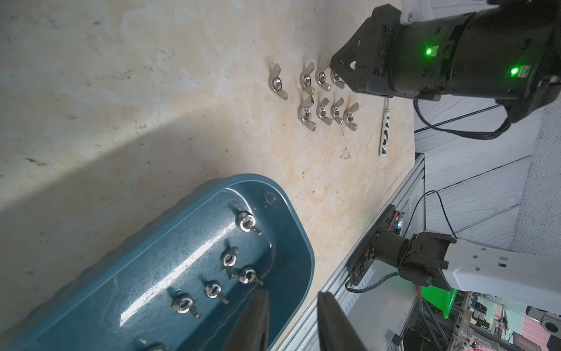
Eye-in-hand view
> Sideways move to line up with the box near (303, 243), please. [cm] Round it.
About 2 centimeters right, I think.
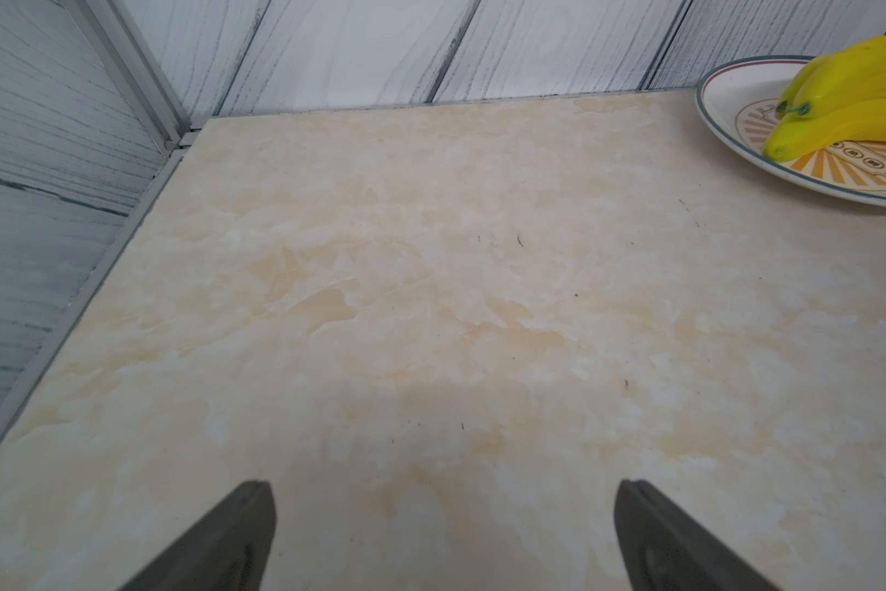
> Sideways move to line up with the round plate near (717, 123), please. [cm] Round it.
About 23 centimeters right, I think.
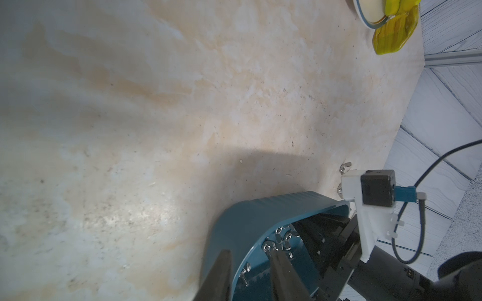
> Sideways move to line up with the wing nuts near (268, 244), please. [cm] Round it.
About 4 centimeters right, I think.
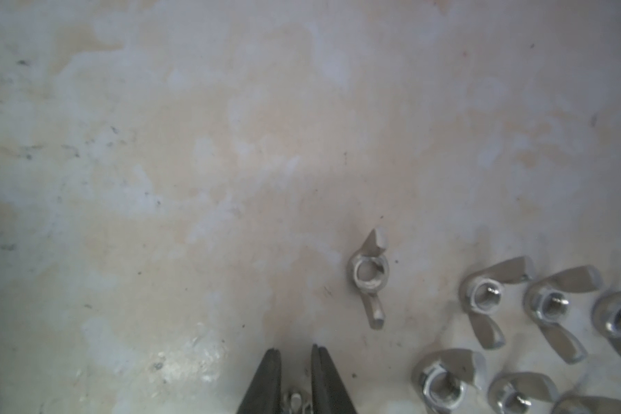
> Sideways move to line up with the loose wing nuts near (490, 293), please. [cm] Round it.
About 7 centimeters right, I think.
